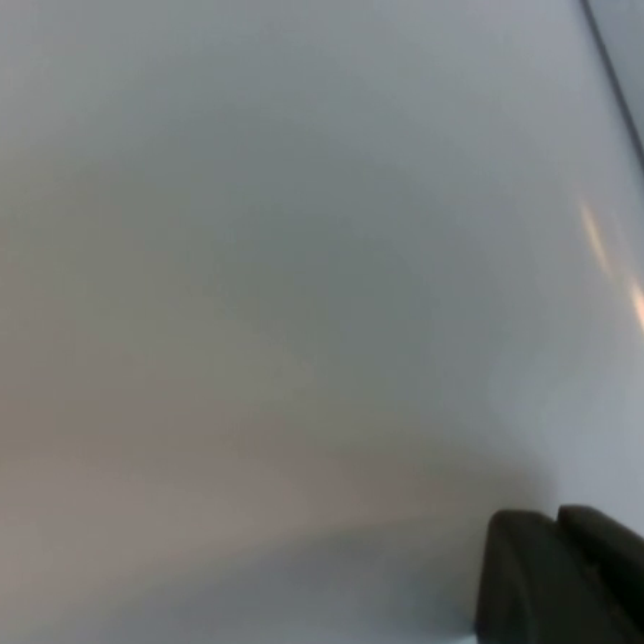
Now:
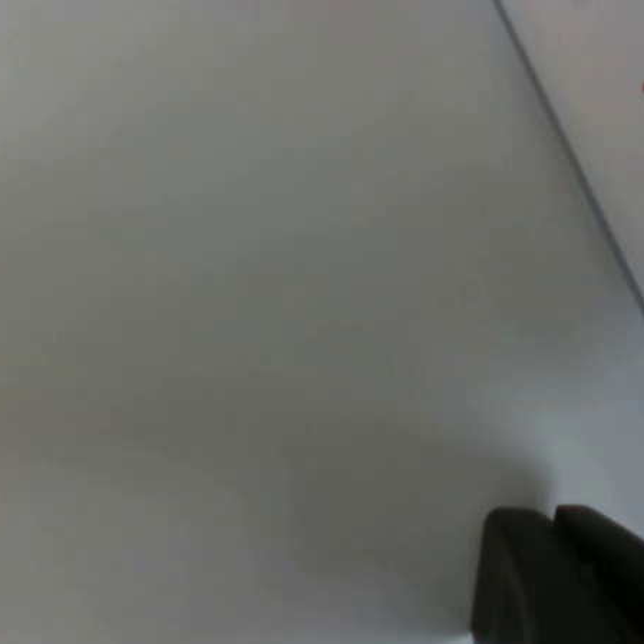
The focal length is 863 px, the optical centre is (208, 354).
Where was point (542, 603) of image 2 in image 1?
on the gripper
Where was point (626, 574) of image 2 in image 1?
on the gripper
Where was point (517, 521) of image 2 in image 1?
on the gripper
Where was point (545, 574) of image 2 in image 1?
on the gripper
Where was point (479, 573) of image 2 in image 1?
on the gripper
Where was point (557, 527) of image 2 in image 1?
on the gripper
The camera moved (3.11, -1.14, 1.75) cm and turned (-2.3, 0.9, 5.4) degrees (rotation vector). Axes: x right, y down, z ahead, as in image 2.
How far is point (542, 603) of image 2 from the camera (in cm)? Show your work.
Same point in image 1: it moves with the camera, so can't triangulate
Estimated depth ≈ 8.5 cm
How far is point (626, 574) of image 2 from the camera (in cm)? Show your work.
Same point in image 1: it moves with the camera, so can't triangulate
Estimated depth ≈ 9.2 cm
